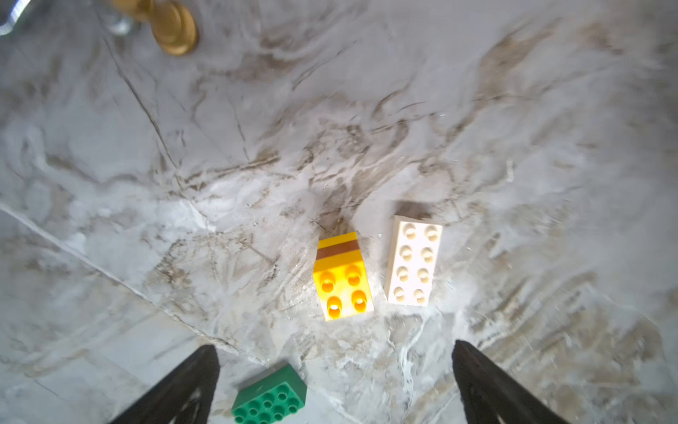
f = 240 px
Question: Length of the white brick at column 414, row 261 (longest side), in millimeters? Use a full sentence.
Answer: The physical length of the white brick at column 414, row 261 comes to roughly 65 millimeters.

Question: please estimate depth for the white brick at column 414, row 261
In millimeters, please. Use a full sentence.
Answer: From the viewpoint of this photo, the white brick at column 414, row 261 is 182 millimeters away.

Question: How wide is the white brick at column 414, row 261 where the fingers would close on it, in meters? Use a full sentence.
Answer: The white brick at column 414, row 261 is roughly 0.035 meters across.

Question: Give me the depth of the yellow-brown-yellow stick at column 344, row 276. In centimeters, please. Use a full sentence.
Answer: The camera is separated from the yellow-brown-yellow stick at column 344, row 276 by 14.5 centimeters.

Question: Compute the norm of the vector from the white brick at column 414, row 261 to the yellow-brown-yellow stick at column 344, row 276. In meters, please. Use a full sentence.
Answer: Measured in 3D, the distance from the white brick at column 414, row 261 to the yellow-brown-yellow stick at column 344, row 276 is 0.067 meters.

